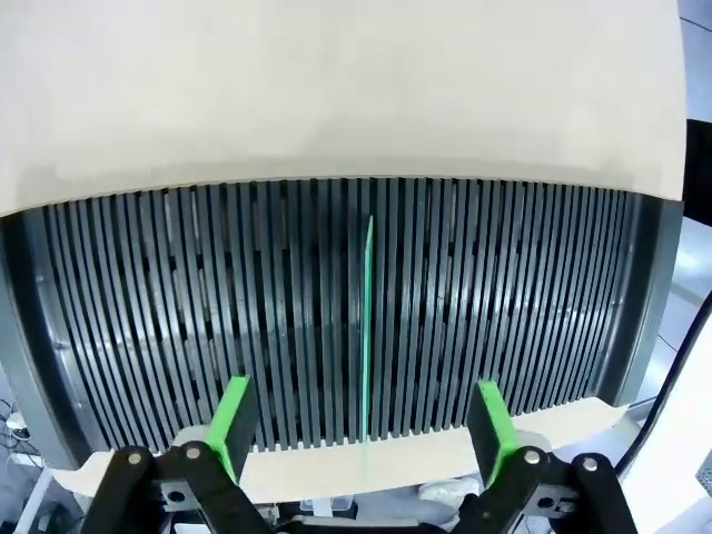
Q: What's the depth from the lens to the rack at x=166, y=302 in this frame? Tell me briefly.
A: Looks like 209 millimetres.
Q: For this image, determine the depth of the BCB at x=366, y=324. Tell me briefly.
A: Maybe 233 millimetres.
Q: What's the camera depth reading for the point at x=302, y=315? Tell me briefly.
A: The camera is 227 millimetres from the point at x=302, y=315.
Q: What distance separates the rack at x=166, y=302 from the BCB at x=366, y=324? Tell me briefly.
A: Best guess: 117 millimetres.
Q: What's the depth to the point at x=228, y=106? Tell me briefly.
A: Roughly 202 millimetres.
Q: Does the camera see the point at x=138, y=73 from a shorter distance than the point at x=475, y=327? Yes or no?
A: yes
